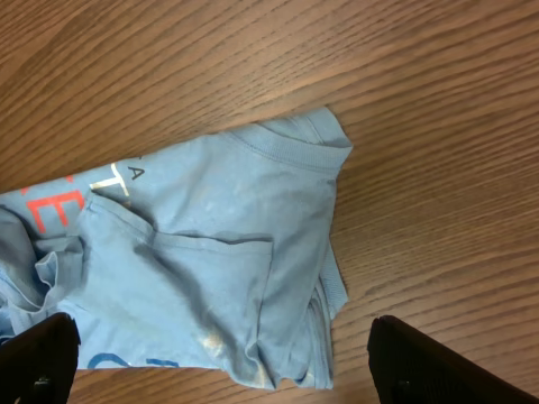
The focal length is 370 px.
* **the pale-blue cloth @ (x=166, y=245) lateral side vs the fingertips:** left
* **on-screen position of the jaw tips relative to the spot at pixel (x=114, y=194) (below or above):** below
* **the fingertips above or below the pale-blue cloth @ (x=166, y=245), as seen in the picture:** below
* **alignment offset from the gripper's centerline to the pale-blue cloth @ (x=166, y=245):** left: 4.7 cm, down: 8.5 cm
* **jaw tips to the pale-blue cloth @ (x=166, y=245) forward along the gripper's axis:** 18.3 cm
